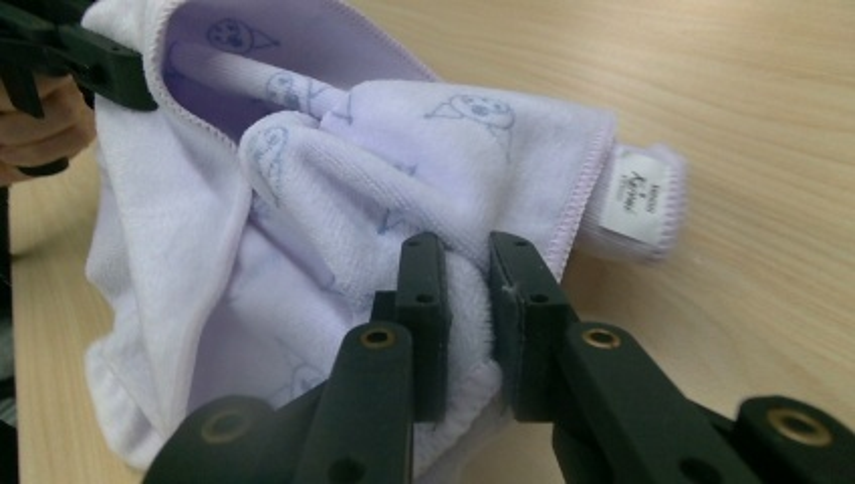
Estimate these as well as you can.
The sewn label doesn't move. Which way, right or left, does the cloth at (307, 156) need to travel in the image to reach it?
Right.
Quick one: the sewn label narrower than 3 centimetres? (Y/N)
Y.
